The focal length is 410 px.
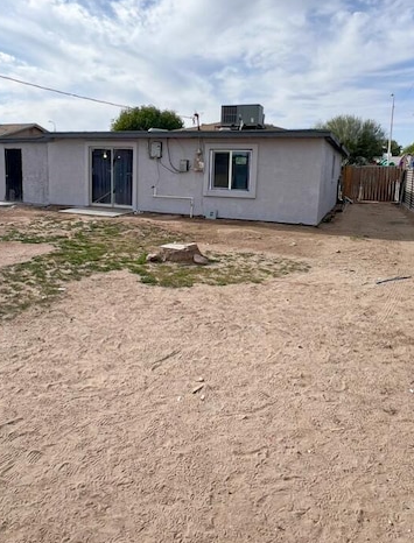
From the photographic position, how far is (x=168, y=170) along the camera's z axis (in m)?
11.3

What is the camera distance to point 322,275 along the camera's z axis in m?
6.02

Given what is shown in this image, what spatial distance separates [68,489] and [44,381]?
103 cm

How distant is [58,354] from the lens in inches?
131

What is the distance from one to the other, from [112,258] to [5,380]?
3.80m

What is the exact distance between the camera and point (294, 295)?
506 centimetres

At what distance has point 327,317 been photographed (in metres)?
4.37

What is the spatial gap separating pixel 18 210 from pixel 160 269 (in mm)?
8097

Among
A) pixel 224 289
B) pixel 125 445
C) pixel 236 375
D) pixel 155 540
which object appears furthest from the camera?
pixel 224 289

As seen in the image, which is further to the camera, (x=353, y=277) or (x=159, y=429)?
(x=353, y=277)

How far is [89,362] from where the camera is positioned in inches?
128

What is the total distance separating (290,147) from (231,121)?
3844 mm

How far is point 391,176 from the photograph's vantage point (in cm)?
1906

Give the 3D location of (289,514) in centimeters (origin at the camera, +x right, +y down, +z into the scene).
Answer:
(36, 105, 204)

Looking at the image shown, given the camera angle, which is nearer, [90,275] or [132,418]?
[132,418]

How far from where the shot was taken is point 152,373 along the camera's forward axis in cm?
316

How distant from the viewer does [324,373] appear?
326cm

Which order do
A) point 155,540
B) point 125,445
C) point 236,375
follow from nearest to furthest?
1. point 155,540
2. point 125,445
3. point 236,375

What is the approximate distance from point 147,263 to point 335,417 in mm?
4139

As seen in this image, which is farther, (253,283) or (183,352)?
(253,283)

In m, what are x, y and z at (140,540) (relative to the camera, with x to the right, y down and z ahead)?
(-0.28, 1.08, 1.88)

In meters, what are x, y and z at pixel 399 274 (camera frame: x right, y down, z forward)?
(2.82, -0.02, 6.21)

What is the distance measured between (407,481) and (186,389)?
4.46ft
